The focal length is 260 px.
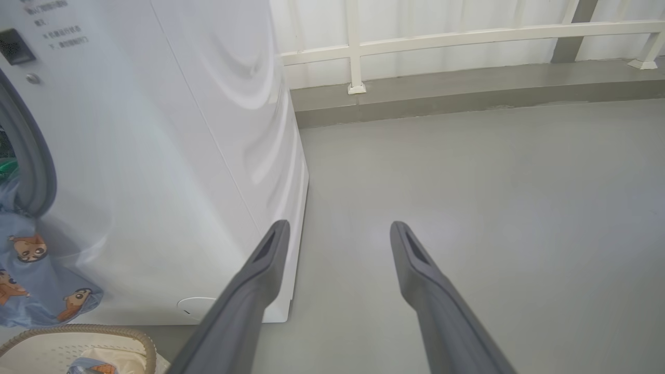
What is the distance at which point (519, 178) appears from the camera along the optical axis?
616 millimetres

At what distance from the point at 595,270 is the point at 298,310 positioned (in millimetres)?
520

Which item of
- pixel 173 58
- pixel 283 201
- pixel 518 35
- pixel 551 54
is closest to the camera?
pixel 173 58

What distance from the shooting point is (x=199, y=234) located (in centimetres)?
25.7

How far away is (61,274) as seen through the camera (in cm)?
28.9

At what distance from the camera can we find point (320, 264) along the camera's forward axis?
1.721ft

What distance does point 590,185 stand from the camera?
0.56 metres

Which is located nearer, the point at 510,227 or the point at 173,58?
the point at 173,58

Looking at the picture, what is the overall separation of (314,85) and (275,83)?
24.06 inches

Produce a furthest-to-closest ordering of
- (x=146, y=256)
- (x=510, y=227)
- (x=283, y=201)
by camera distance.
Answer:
(x=510, y=227) → (x=283, y=201) → (x=146, y=256)

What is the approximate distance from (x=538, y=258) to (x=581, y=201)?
0.21 metres

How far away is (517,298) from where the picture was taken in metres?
0.41

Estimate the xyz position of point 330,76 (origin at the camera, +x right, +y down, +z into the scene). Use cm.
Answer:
(-0.9, -42.3, 98.4)

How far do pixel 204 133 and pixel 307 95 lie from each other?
83.7 cm

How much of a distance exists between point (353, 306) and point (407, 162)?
43.6cm

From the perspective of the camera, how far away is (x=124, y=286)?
0.34 metres

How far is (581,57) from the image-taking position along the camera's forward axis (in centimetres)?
92.1

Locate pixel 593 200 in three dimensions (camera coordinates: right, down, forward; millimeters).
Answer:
(565, 33, 527)

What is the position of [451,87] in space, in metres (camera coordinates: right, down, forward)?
(0.424, -0.352, 0.906)

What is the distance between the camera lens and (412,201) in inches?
24.23

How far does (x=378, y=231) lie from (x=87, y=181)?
483 millimetres

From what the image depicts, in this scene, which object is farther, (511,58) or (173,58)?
(511,58)

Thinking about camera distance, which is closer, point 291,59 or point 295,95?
point 291,59
